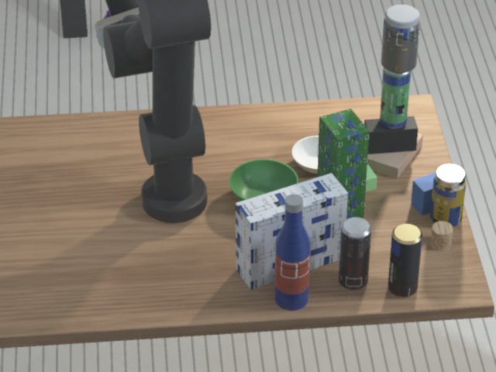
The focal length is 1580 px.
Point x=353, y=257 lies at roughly 2.76 metres from the camera.
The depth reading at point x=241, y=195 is 3.01 metres.
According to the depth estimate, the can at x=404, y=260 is 2.74 metres from the camera.
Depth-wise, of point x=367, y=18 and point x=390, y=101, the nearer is point x=390, y=101.
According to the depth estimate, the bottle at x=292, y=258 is 2.70 metres from the camera.
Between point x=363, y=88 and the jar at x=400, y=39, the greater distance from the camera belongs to point x=363, y=88.
